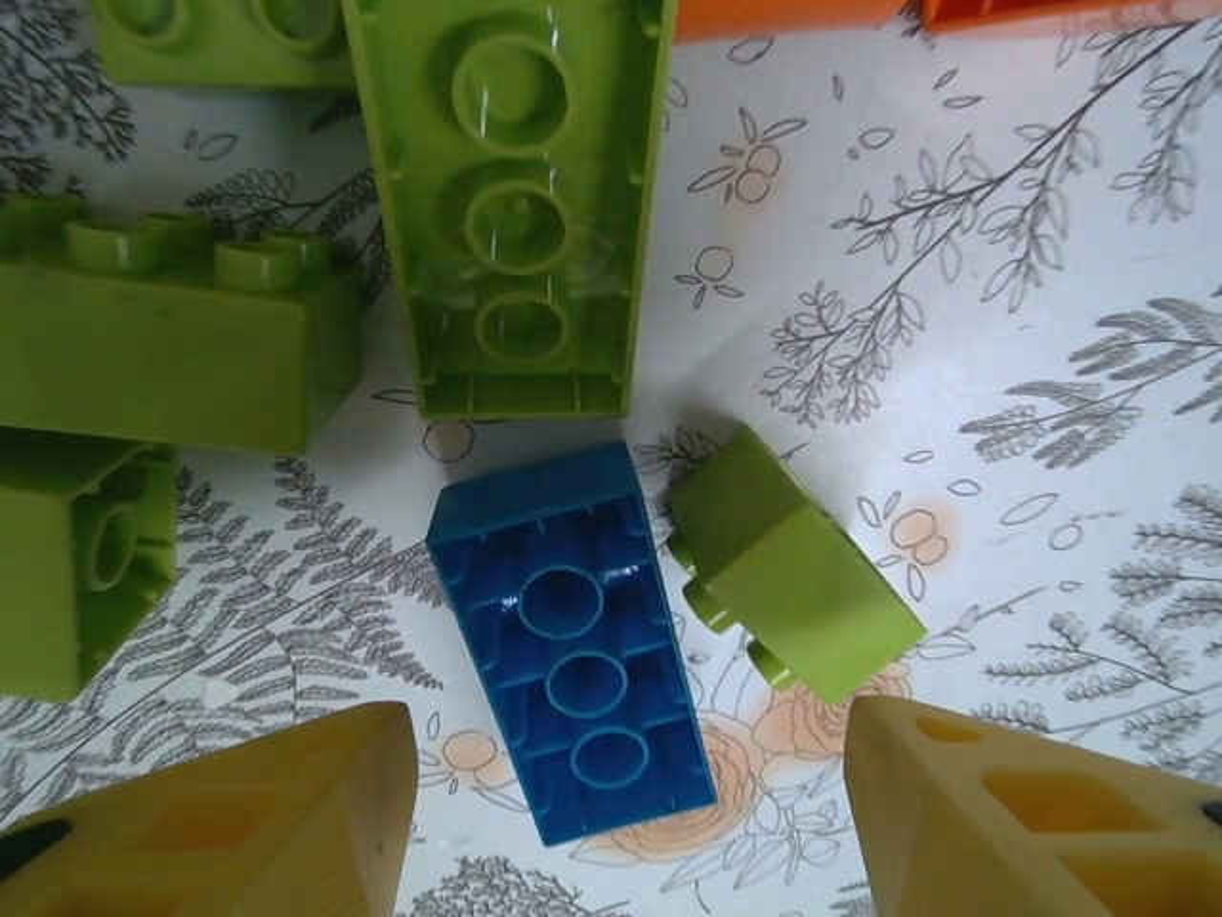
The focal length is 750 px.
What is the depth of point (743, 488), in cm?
11.6
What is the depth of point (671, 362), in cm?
12.4
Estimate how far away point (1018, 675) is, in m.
0.157
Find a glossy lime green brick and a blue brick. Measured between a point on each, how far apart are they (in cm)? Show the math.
Glossy lime green brick: pixel (778, 572), depth ≈ 10.4 cm
Blue brick: pixel (541, 549), depth ≈ 11.0 cm
Difference across the image ≈ 3.4 cm
Depth difference = 11.0 - 10.4 = 0.6 cm
Distance = √(difference across the image² + depth difference²) = √(3.4² + 0.6²) = 3.5 cm
